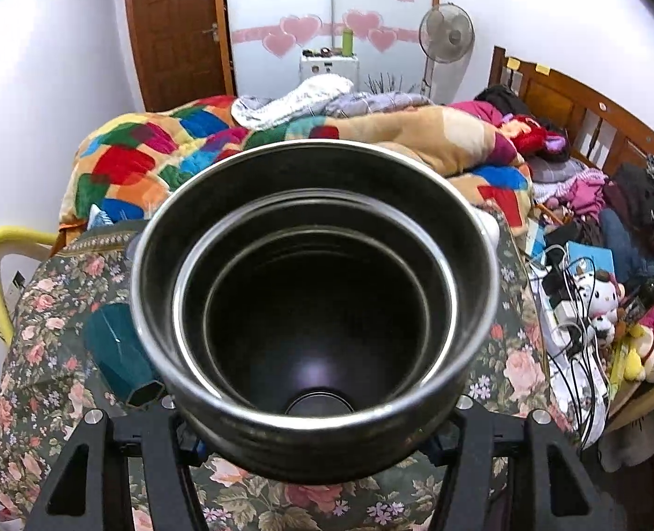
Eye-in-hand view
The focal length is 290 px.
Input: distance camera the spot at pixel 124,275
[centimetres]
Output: 33.6 cm
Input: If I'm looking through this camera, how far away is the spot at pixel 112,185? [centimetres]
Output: 51.9 cm
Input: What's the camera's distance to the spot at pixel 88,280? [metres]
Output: 0.439 m
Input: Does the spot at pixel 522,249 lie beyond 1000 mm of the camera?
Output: No
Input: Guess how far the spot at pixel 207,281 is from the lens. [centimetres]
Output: 10.9 cm
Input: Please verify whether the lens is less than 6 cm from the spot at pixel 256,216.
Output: No
